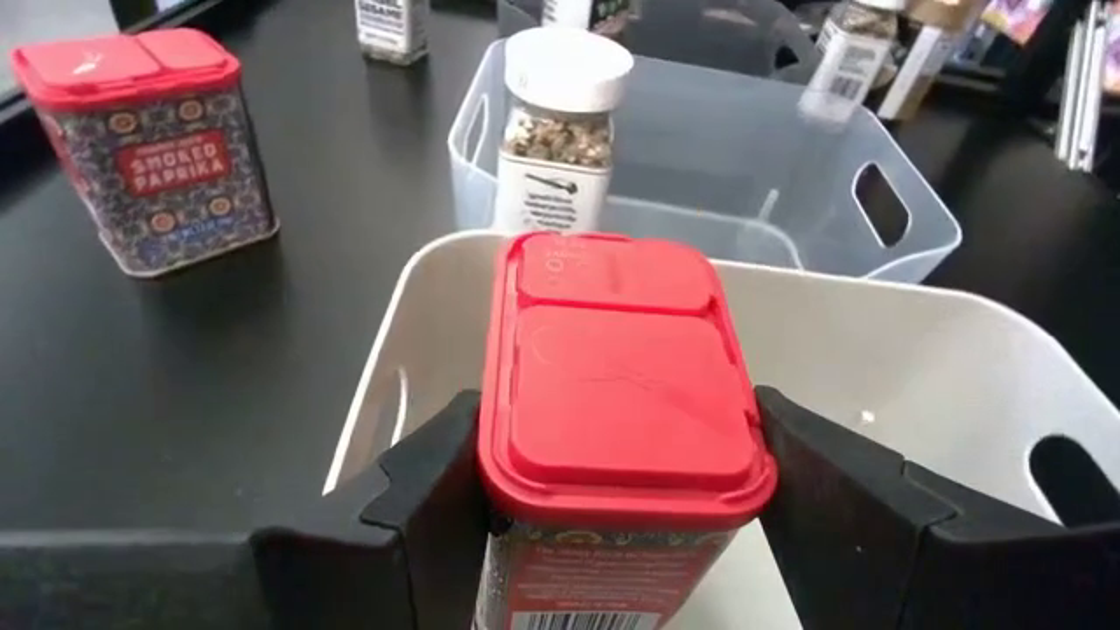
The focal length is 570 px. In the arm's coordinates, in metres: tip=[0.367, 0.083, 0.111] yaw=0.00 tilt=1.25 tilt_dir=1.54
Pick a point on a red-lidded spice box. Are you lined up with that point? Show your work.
Red-lidded spice box: at (616, 364)
Spot straight below the gripper: (617, 419)
Gap right in the picture ≈ -0.003 m
Gap up in the picture ≈ -0.004 m
Picture right, in the arm's axes = (cos(yaw), sin(yaw)) = (cos(0.00), sin(0.00)) = (1.000, 0.000)
Picture up, in the arm's axes = (-sin(yaw), cos(yaw)) = (0.000, 1.000)
Move = gap right × picture right + gap up × picture up = -0.003 × (1.000, 0.000) + (-0.004) × (0.000, 1.000) = (-0.003, -0.004) m
New position = tip + move = (0.367, 0.083) + (-0.003, -0.004) = (0.364, 0.079) m
Distance to move = √((-0.003)² + (-0.004)²) = 0.005 m
Lined up (within 0.02 m)? 0.005 < 0.02, so yes
